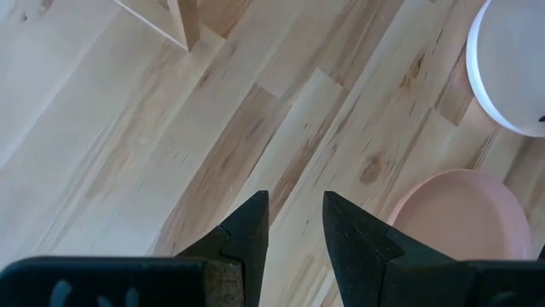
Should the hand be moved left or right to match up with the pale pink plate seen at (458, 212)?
My answer: right.

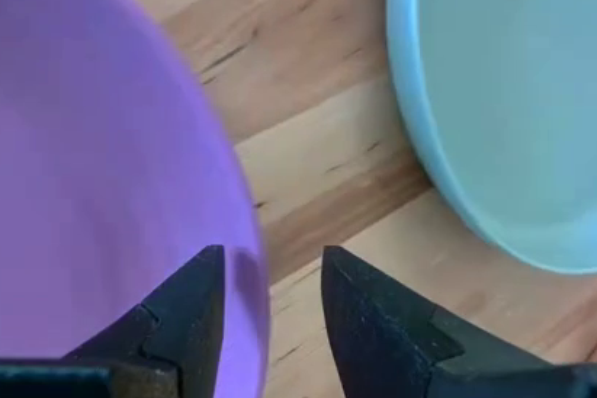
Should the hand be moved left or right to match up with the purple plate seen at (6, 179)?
My answer: left.

